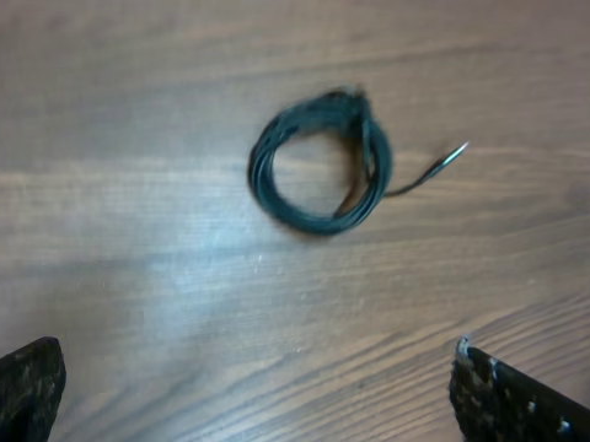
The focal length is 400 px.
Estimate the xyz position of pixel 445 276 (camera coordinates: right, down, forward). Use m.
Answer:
(0.140, 0.052, 0.385)

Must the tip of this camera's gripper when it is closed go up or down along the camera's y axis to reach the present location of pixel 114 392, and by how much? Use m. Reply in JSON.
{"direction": "down", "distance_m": 0.086}

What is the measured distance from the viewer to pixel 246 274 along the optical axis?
316mm

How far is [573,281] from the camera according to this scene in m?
0.444

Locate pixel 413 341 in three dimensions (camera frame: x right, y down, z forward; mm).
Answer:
(104, 107, 362)

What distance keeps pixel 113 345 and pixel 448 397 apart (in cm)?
28.8

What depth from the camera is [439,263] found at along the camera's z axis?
0.385m

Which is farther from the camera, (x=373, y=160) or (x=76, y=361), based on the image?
(x=373, y=160)

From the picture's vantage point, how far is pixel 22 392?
7.5 centimetres

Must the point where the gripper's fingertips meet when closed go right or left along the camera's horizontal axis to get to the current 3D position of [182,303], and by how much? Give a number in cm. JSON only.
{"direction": "left", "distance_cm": 7.6}

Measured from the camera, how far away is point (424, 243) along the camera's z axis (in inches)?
15.04

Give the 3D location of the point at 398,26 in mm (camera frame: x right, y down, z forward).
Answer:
(104, -197, 412)

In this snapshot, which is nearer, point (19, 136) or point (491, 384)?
point (491, 384)

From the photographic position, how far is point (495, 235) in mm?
415

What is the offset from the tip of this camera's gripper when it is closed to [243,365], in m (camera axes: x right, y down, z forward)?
(-0.031, 0.077, 0.209)

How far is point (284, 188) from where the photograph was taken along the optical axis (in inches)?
13.34

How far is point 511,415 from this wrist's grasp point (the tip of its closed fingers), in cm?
5.2

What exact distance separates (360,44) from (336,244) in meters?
0.198

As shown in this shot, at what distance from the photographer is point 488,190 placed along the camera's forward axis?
0.421 metres

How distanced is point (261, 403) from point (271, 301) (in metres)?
0.078

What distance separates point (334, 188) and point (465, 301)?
0.166 metres

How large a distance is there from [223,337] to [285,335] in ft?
0.167

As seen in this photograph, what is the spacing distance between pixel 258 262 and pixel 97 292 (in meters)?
0.122

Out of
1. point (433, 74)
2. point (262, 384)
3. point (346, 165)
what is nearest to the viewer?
point (262, 384)

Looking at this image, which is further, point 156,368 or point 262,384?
point 262,384

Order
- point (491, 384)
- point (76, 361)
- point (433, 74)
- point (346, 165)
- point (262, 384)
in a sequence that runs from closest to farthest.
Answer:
point (491, 384) → point (76, 361) → point (262, 384) → point (346, 165) → point (433, 74)

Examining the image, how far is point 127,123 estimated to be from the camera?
0.299 metres
